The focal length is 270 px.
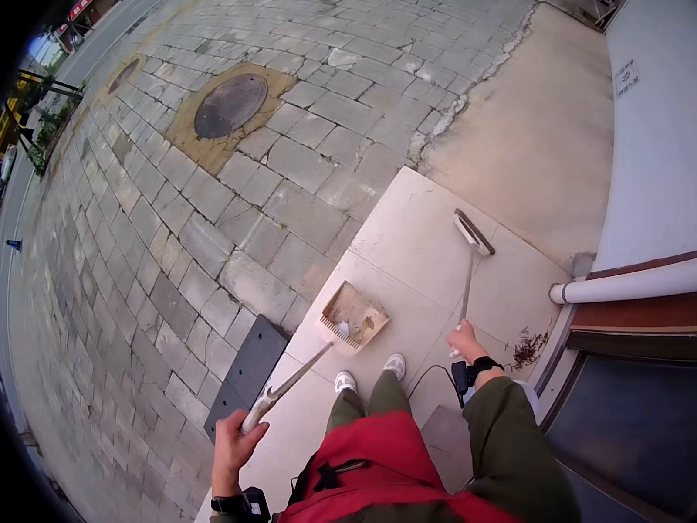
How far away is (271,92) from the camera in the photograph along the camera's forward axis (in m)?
1.647

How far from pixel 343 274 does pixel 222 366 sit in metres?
0.889

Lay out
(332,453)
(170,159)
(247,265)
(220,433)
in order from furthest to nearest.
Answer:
1. (170,159)
2. (247,265)
3. (332,453)
4. (220,433)

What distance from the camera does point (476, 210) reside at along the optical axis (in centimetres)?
125.4

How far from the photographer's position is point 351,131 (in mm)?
1545

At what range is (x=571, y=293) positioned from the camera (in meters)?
1.026

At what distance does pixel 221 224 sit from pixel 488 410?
1.606 metres

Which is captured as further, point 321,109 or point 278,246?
point 321,109

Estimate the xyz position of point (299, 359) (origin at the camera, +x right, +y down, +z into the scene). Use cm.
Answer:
(-23.6, 45.2, 117.9)

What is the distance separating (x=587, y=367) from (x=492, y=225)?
3.153 feet

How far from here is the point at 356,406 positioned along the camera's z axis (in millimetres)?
1032

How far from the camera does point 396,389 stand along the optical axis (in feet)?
3.311

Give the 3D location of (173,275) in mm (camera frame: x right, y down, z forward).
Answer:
(-1140, 98, 1476)

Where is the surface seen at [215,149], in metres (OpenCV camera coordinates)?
(-0.962, -0.762, 1.615)

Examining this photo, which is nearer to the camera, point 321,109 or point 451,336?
point 451,336

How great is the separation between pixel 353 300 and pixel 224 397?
3.036 feet

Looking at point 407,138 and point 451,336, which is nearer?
point 451,336

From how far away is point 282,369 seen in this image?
1.196 m

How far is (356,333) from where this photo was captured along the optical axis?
1.167 metres

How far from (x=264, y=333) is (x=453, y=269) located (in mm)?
997

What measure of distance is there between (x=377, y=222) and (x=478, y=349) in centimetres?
89.2

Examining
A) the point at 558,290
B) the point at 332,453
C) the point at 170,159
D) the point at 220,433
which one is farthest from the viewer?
the point at 170,159

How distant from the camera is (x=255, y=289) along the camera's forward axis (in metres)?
1.413
